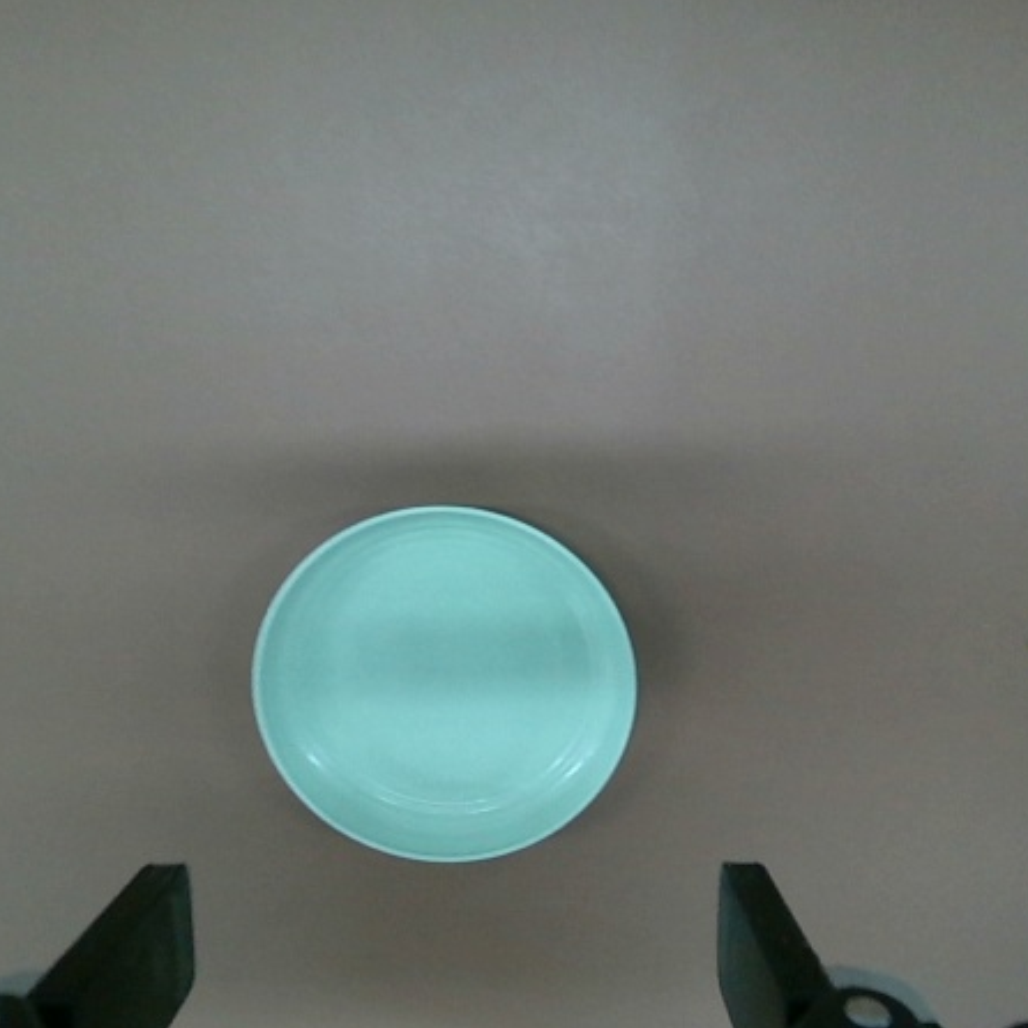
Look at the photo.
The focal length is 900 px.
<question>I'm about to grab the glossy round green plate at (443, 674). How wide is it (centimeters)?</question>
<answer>20 cm</answer>
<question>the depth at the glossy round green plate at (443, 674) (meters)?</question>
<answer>0.48 m</answer>
